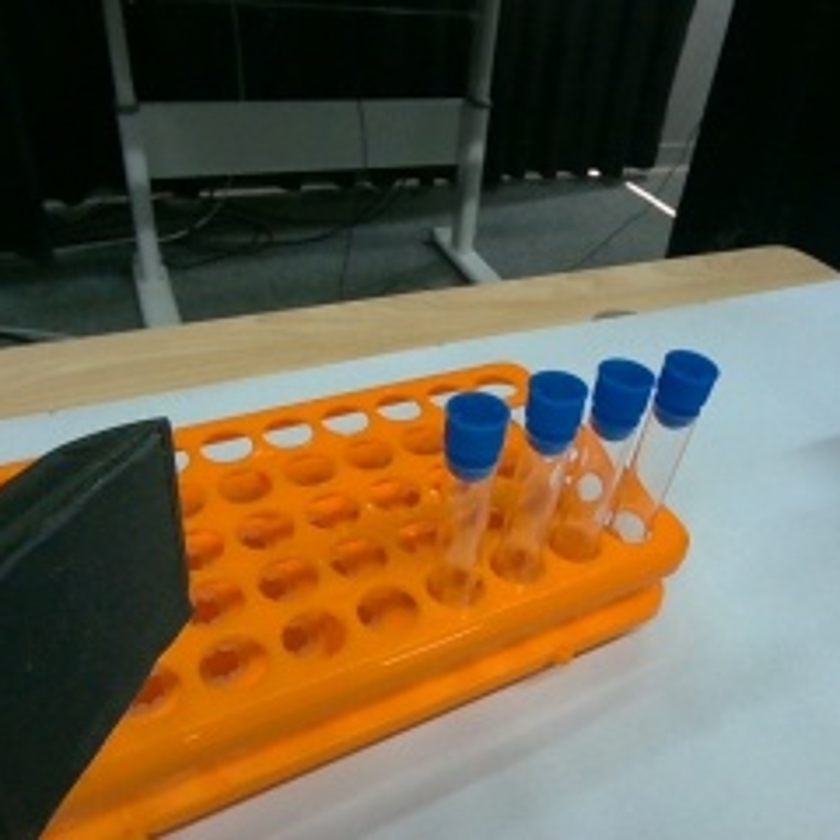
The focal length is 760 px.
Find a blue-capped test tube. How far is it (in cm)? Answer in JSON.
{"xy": [558, 390], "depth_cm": 20.3}
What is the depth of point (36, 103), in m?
1.802
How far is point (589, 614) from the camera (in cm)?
26.1
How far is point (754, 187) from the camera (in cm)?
148.3
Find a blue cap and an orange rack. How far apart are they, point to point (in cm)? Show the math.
Blue cap: at (474, 411), depth ≈ 19.4 cm
Orange rack: at (320, 656), depth ≈ 21.3 cm
Gap across the image ≈ 8.1 cm
Depth gap = 21.3 − 19.4 = 1.9 cm
Straight-line distance = √(gap across the image² + depth gap²) = √(8.1² + 1.9²) = 8.3 cm
